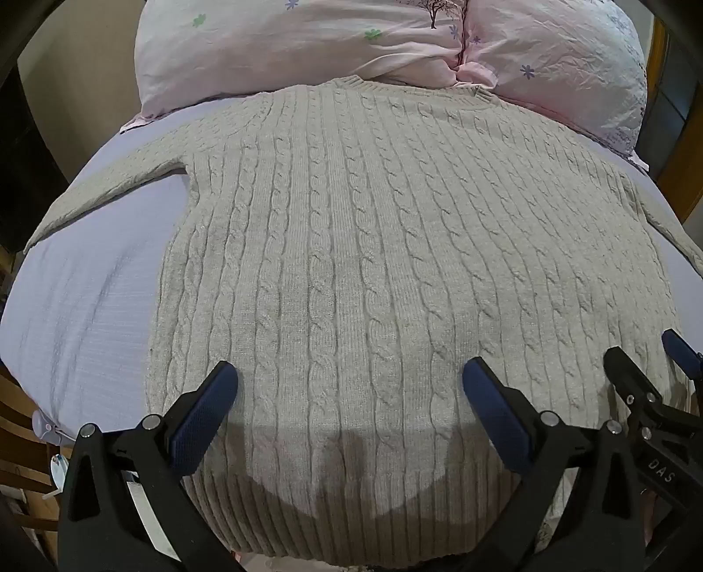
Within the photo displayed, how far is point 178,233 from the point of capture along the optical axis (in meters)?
0.143

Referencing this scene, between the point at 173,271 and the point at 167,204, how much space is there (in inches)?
3.62

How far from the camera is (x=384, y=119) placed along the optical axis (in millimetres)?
226

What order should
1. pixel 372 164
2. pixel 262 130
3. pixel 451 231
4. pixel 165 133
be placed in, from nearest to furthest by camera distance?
pixel 451 231 → pixel 372 164 → pixel 262 130 → pixel 165 133

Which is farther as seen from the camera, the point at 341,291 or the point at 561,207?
the point at 561,207

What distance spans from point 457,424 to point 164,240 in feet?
0.675

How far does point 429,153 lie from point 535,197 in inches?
3.65

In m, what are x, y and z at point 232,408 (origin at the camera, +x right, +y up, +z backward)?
(-0.050, -0.051, -0.099)

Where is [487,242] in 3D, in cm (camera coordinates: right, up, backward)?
(8.0, 2.7, -14.3)

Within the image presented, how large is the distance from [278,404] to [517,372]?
4.21 inches

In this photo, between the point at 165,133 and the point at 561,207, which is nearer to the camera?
the point at 561,207

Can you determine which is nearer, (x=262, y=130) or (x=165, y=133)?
(x=262, y=130)

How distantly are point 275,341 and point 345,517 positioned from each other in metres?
0.081

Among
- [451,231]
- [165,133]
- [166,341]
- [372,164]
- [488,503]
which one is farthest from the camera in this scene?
[165,133]

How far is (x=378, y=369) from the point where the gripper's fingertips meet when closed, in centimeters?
2.6

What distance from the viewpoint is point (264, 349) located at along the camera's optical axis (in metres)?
0.113

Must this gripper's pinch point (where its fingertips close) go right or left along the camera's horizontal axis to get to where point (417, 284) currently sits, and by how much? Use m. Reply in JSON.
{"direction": "right", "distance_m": 0.032}

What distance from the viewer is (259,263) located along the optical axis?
0.137m

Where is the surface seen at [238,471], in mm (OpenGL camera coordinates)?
(-45, -74, -85)

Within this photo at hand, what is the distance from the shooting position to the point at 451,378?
0.105 metres

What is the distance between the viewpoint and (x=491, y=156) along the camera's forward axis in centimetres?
19.6

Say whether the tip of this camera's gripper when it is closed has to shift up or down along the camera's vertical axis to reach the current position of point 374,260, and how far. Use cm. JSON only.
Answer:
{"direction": "up", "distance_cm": 4.9}

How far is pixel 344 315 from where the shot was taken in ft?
0.397

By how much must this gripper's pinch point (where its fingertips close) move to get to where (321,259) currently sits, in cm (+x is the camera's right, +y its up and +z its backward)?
(-1.4, 4.9, -0.6)

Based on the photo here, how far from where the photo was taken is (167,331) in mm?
115

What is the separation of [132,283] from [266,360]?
0.119 metres

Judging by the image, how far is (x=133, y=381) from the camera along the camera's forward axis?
0.349ft
